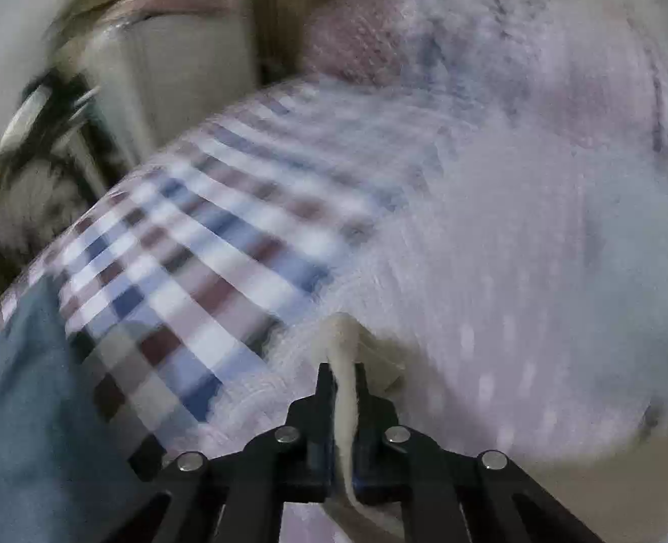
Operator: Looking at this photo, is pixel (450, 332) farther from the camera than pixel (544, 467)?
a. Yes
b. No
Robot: a.
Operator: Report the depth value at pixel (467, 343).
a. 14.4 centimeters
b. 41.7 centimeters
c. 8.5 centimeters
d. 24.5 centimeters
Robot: a.
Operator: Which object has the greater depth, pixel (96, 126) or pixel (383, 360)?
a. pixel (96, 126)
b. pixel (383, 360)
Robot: a.
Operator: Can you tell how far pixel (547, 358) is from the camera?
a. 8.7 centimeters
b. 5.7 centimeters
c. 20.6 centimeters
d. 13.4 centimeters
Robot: d.
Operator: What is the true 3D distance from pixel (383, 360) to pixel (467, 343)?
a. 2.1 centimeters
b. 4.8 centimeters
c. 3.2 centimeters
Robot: b.
